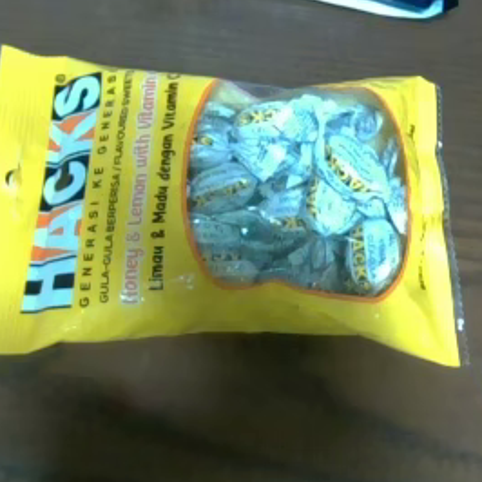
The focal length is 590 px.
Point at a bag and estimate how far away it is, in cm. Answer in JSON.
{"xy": [194, 205], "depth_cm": 18.6}
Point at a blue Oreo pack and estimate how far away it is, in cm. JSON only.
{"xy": [424, 0], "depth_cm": 26.0}
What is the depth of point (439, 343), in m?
0.196
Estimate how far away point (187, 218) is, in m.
0.184
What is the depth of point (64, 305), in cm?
18.4
